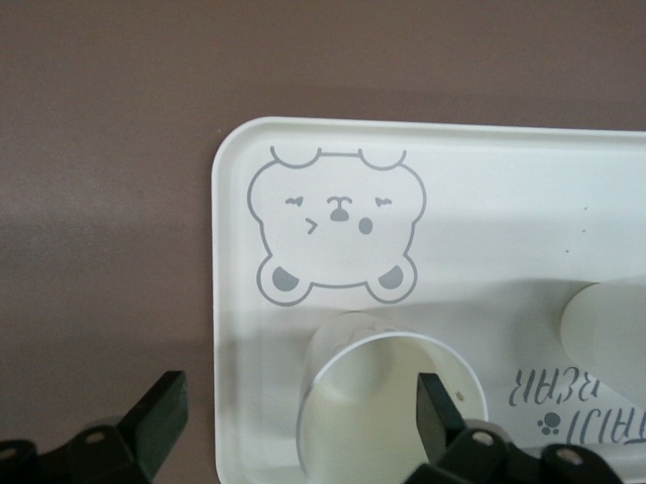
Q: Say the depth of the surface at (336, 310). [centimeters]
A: 22.7
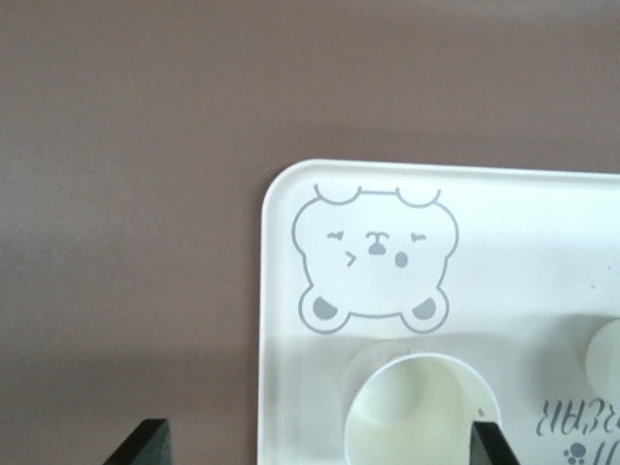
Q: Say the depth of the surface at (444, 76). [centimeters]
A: 31.7
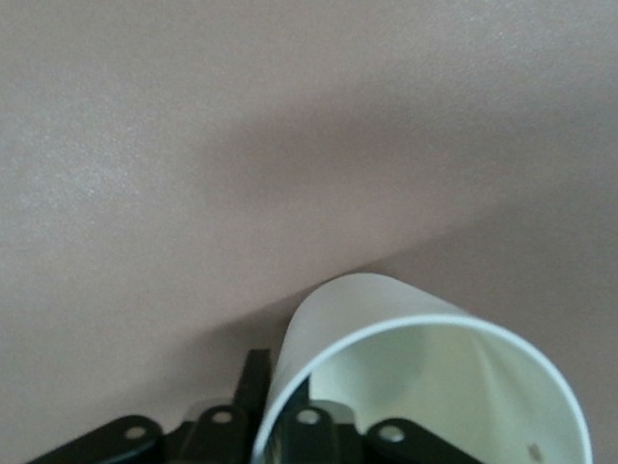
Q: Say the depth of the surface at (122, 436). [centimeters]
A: 11.1
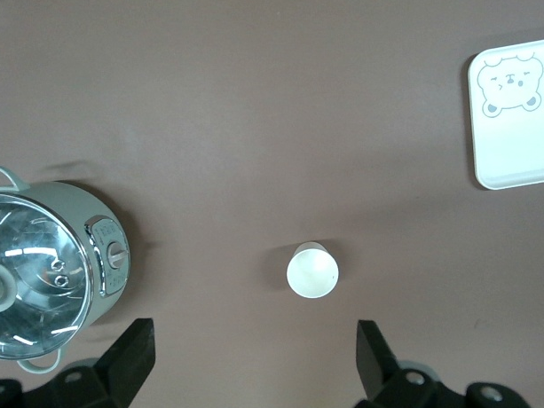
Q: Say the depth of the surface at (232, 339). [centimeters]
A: 61.9
